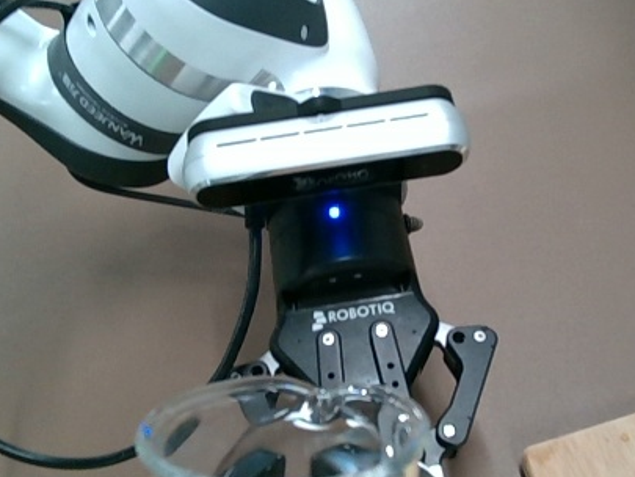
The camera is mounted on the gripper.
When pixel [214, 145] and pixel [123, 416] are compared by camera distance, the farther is pixel [123, 416].
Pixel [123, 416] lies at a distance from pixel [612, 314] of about 32 centimeters.
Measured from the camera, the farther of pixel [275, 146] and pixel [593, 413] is pixel [593, 413].
